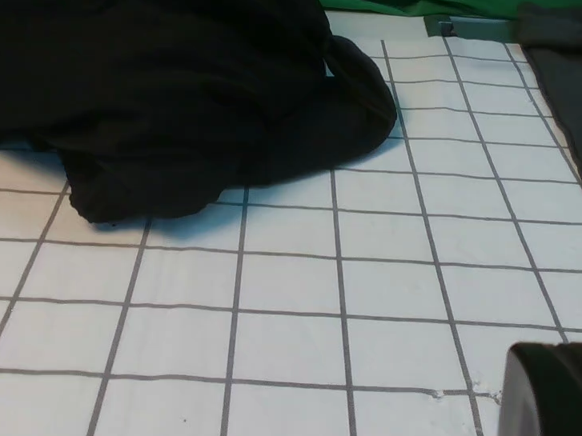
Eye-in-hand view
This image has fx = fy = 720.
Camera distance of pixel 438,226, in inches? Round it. It's about 15 inches away.
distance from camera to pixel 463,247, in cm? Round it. Somewhere near 37 centimetres.
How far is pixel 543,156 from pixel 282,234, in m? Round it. About 0.19 metres.
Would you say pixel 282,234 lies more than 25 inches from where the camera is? No
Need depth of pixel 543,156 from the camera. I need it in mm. It's roughly 450 millimetres from the lens.
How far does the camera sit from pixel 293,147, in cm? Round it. Estimated at 41 centimetres.
